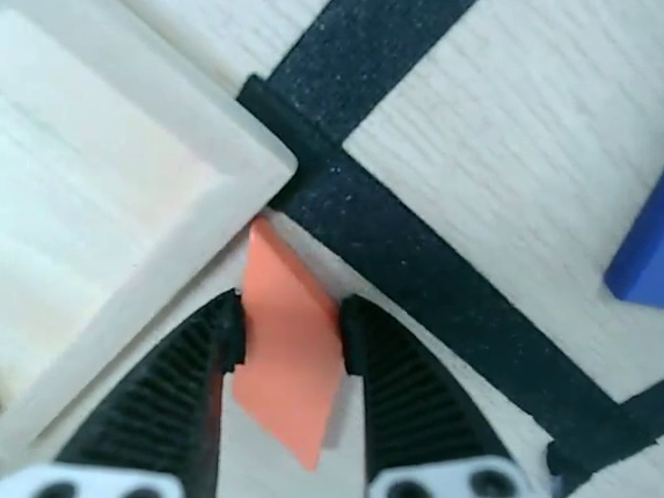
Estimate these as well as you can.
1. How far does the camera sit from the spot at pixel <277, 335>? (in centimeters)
12.1 centimeters
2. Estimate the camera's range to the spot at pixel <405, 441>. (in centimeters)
8.6 centimeters
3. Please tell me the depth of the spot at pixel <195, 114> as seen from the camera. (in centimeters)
9.8 centimeters
